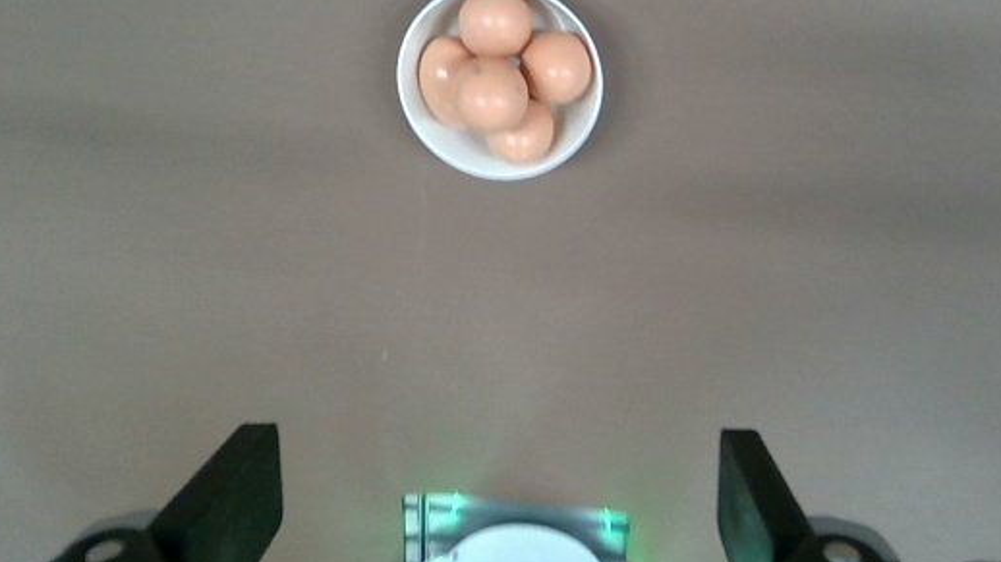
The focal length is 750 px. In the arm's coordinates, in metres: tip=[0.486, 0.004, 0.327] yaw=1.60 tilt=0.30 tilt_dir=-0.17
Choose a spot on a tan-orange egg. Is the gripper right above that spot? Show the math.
Tan-orange egg: pixel (493, 93)
Spot straight below the gripper: (560, 81)
Error right in the image ≈ -0.036 m
Error up in the image ≈ -0.002 m
Image right, in the arm's axes = (cos(yaw), sin(yaw)) = (cos(1.60), sin(1.60)) = (-0.029, 1.000)
Image up, in the arm's axes = (-sin(yaw), cos(yaw)) = (-1.000, -0.029)
Move = error right · image right + error up · image up = -0.036 · (-0.029, 1.000) + (-0.002) · (-1.000, -0.029) = (0.003, -0.036) m
New position = tip + move = (0.486, 0.004) + (0.003, -0.036) = (0.489, -0.032) m
Length of the move = √(0.003² + (-0.036)²) = 0.036 m
Lined up (within 0.02 m)? 0.036 ≥ 0.02, so no
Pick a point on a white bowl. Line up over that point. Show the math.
White bowl: pixel (462, 149)
Spot straight below the gripper: (560, 81)
Error right in the image ≈ -0.061 m
Error up in the image ≈ -0.048 m
Image right, in the arm's axes = (cos(yaw), sin(yaw)) = (cos(1.60), sin(1.60)) = (-0.029, 1.000)
Image up, in the arm's axes = (-sin(yaw), cos(yaw)) = (-1.000, -0.029)
Move = error right · image right + error up · image up = -0.061 · (-0.029, 1.000) + (-0.048) · (-1.000, -0.029) = (0.050, -0.060) m
New position = tip + move = (0.486, 0.004) + (0.050, -0.060) = (0.536, -0.056) m
Length of the move = √(0.050² + (-0.060)²) = 0.078 m
Lined up already (within 0.02 m)? 0.078 ≥ 0.02, so no
